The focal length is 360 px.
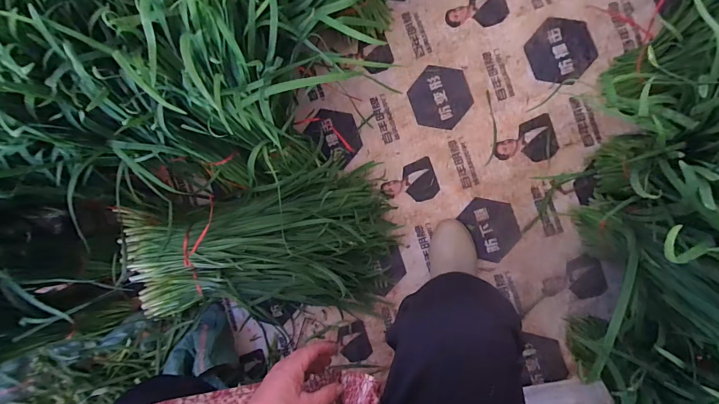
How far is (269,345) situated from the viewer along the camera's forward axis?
777 mm

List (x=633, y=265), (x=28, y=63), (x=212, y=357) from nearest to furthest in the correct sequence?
(x=28, y=63)
(x=633, y=265)
(x=212, y=357)

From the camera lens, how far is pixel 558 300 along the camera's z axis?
0.694 meters

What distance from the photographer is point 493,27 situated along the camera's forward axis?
69.8 cm

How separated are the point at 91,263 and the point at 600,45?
1075mm

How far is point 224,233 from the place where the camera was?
0.661 metres

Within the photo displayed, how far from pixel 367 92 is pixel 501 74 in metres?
0.260

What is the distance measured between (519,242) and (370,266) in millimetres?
296

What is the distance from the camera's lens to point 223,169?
674mm

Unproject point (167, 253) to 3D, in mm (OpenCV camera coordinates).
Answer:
(-352, 95, 660)

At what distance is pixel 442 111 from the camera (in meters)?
0.723

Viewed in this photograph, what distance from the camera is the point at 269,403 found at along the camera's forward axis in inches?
16.02

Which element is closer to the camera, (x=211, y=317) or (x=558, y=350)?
(x=558, y=350)

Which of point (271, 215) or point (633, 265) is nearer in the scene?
point (633, 265)

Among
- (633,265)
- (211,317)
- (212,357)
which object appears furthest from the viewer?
(211,317)

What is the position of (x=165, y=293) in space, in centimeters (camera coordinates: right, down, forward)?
(-39.1, 18.4, 72.7)

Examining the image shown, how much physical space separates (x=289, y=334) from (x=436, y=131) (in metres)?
0.527

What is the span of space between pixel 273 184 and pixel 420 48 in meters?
0.398

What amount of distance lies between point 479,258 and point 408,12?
0.512 meters

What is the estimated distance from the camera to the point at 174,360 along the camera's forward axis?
68.3 centimetres

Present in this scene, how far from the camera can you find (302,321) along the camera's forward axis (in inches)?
30.40

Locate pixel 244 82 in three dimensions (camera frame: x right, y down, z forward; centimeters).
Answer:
(-14.8, -15.4, 46.3)
